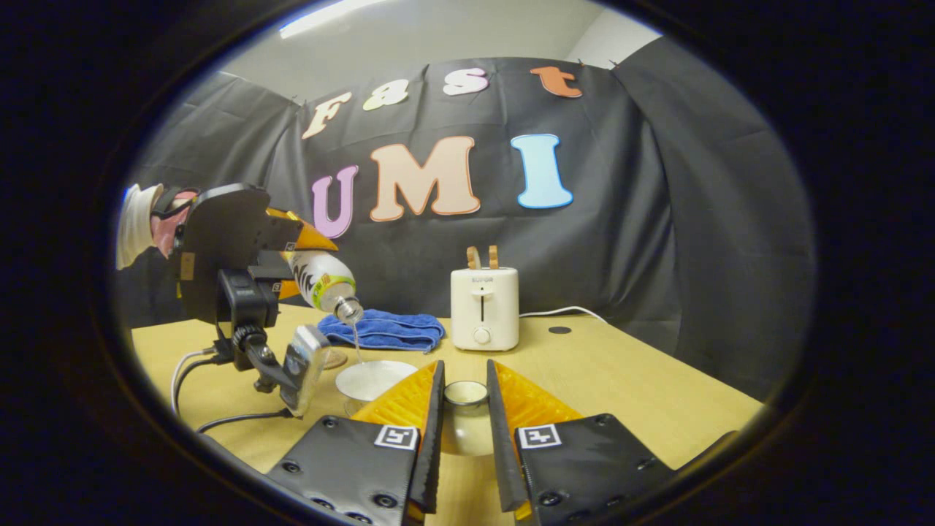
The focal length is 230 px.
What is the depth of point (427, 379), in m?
0.120
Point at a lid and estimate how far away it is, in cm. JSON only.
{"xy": [465, 416], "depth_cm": 10.2}
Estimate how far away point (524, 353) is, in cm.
41.6
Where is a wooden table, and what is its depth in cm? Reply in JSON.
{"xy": [628, 394], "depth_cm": 20.4}
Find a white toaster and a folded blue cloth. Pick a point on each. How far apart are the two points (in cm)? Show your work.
White toaster: pixel (484, 307), depth ≈ 42.5 cm
Folded blue cloth: pixel (383, 329), depth ≈ 47.2 cm
Difference in the image plane ≈ 22.6 cm
Depth difference = 47.2 − 42.5 = 4.7 cm
Straight-line distance = √(difference in the image plane² + depth difference²) = √(22.6² + 4.7²) = 23.1 cm
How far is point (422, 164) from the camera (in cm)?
79.6
